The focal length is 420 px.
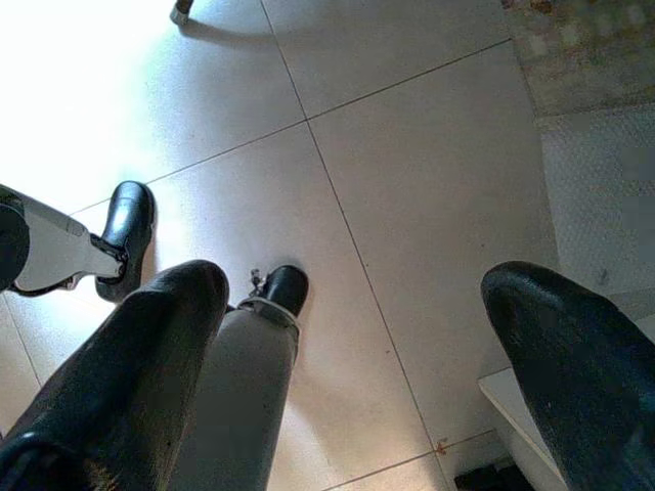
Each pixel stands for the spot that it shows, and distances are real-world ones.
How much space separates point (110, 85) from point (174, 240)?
9.94 inches

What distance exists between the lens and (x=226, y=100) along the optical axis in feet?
2.04

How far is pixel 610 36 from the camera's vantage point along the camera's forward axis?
616 millimetres

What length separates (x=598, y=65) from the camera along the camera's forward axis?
619 millimetres

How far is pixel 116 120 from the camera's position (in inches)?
24.82

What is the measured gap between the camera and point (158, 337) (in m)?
0.07

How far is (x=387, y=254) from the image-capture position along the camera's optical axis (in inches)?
25.26

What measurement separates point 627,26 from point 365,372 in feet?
2.16

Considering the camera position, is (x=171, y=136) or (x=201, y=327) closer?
(x=201, y=327)

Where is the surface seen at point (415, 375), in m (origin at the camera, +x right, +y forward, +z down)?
(0.143, 0.660, 0.217)

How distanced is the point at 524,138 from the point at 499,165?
2.14 inches

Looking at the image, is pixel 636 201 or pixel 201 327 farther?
pixel 636 201

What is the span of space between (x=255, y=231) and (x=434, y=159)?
29.5 cm

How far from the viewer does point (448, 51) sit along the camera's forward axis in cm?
61.4

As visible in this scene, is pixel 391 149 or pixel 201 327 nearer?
pixel 201 327

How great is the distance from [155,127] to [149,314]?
24.92 inches

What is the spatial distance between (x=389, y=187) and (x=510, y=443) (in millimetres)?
422

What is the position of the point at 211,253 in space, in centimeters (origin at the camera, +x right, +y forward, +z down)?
(-17.8, 64.7, 2.0)

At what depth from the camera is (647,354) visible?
0.202 ft

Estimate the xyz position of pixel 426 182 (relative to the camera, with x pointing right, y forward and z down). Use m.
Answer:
(0.153, 0.630, -0.088)

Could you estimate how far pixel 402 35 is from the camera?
0.61 m
